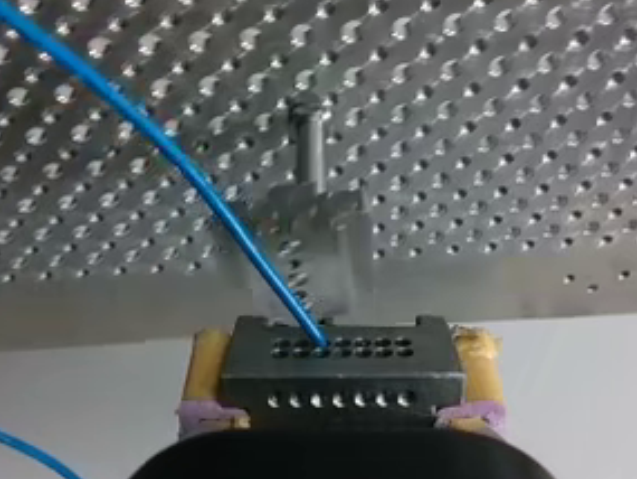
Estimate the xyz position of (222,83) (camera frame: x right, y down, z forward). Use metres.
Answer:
(-0.040, -0.064, 0.281)

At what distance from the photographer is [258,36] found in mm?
268

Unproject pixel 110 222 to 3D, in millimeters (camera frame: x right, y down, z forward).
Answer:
(-103, -8, 338)

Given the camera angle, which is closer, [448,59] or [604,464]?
[448,59]

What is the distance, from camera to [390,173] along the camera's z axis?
0.316m

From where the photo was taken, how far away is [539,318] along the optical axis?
0.399 m

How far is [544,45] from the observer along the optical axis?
27.0cm

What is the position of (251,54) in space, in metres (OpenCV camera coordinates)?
(-0.027, -0.074, 0.271)

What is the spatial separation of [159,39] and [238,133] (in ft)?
0.170

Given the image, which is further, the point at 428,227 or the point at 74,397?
the point at 74,397

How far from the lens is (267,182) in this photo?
0.319 metres

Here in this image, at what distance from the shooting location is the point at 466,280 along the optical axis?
372mm

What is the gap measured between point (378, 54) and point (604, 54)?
0.092 m

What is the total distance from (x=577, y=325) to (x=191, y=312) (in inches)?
9.11

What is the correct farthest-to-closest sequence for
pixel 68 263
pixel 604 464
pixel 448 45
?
pixel 604 464
pixel 68 263
pixel 448 45

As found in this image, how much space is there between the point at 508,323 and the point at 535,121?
0.146 meters

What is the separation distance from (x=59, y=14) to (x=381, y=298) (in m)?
0.217

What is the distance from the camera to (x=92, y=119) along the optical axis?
29.3cm

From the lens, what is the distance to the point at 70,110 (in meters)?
0.290

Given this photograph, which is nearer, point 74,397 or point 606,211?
point 606,211

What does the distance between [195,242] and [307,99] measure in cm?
10.4

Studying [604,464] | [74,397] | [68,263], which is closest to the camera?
[68,263]

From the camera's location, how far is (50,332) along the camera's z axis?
403 mm
